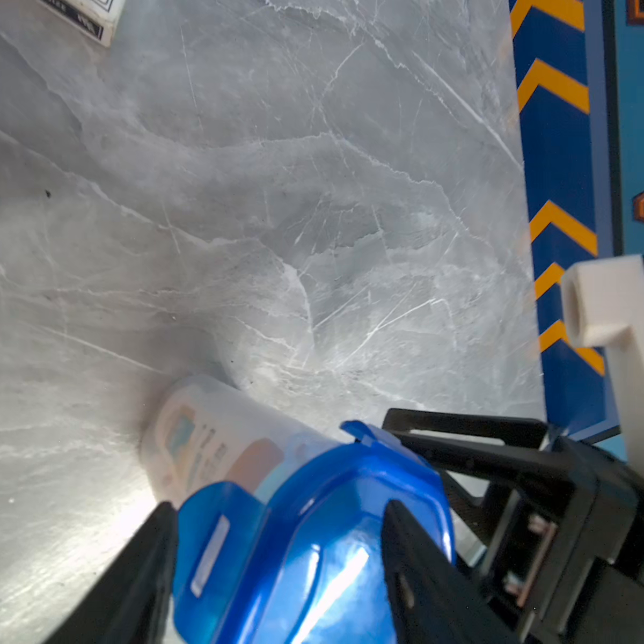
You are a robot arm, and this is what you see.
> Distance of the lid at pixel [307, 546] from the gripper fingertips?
0.9 centimeters
